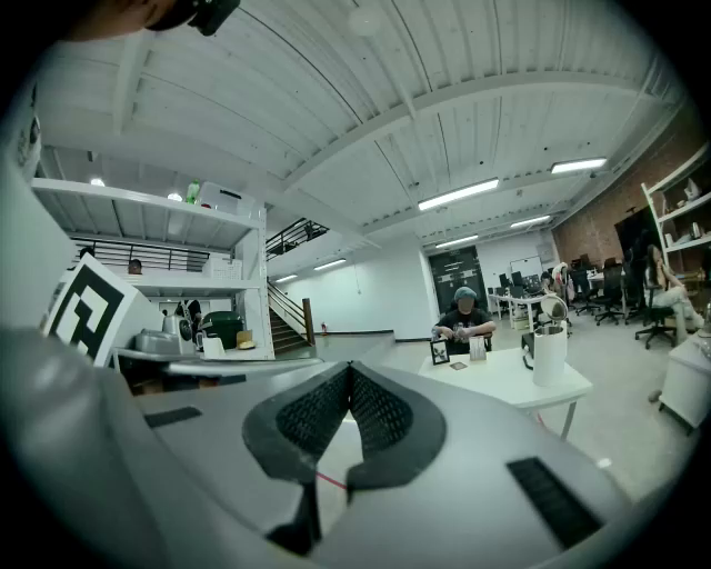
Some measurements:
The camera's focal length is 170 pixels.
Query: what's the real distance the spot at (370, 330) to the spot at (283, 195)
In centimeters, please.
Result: Just about 405.7 cm.
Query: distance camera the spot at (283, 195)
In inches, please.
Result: About 74.0 in.
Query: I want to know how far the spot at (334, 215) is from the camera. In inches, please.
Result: About 110.7 in.
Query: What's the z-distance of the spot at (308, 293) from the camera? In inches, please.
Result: About 236.0 in.
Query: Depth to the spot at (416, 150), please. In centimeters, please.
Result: That's 165.6 cm.
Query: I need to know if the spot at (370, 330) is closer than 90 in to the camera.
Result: no
